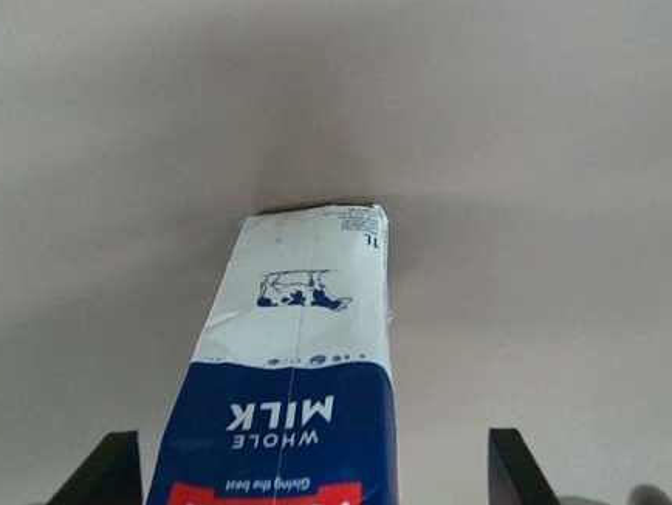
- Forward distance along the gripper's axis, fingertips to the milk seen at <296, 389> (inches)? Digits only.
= 0.5
